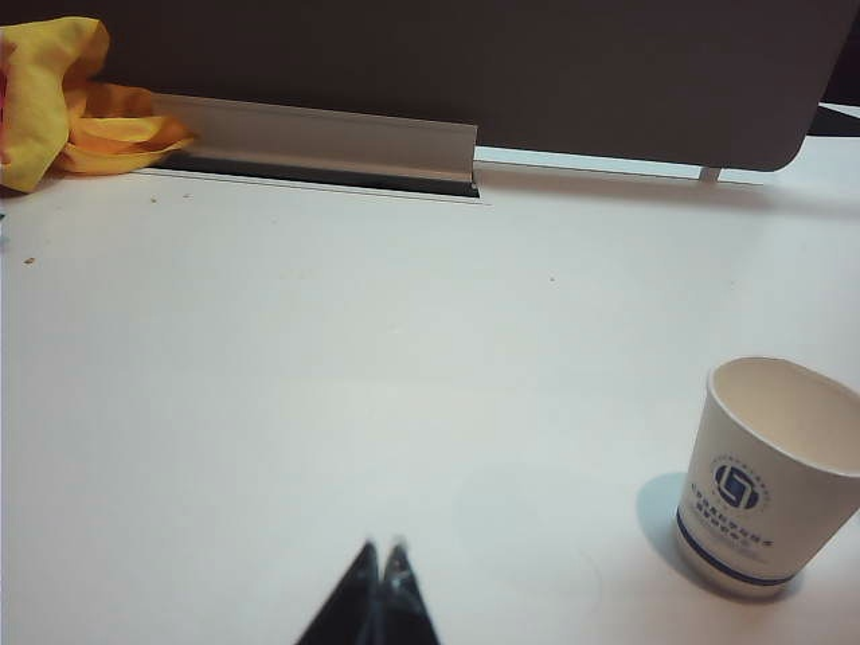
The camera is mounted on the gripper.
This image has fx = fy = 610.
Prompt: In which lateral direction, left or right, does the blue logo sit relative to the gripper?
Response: right

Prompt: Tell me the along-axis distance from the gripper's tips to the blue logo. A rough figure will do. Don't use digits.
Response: twelve centimetres

